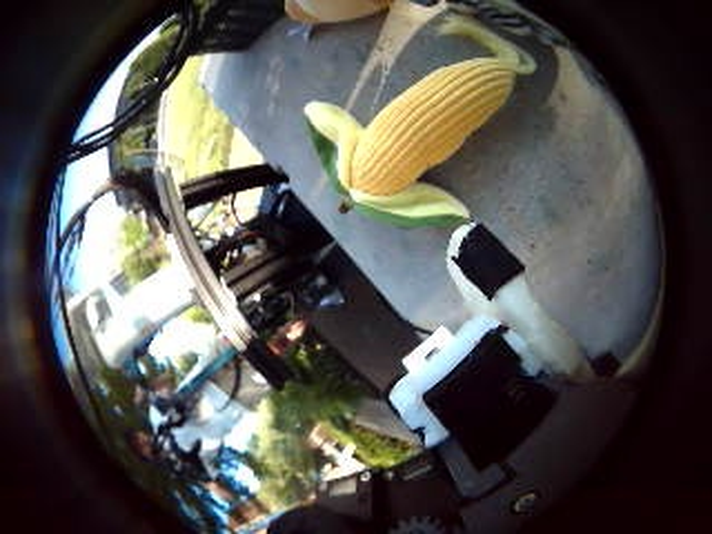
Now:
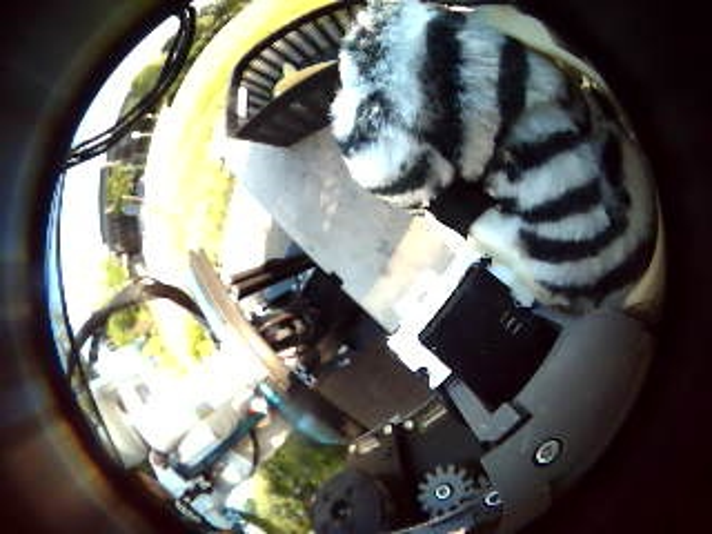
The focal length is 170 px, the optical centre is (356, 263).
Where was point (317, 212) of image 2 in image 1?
[262, 97]
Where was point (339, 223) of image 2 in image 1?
[280, 100]
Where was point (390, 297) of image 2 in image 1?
hidden
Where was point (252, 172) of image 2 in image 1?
[219, 85]
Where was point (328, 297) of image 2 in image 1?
[305, 217]
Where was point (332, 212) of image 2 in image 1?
[275, 90]
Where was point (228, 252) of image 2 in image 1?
hidden
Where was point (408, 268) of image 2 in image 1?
hidden
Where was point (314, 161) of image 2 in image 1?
[264, 49]
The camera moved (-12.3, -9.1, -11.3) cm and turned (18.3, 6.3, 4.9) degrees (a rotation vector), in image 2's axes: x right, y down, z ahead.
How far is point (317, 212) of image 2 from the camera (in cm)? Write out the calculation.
Same point in image 1: (262, 97)
Lens distortion: too large to triangulate
Estimated depth ~ 36.0 cm
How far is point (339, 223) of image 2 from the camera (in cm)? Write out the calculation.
Same point in image 1: (280, 100)
Lens distortion: too large to triangulate
Estimated depth ~ 34.5 cm
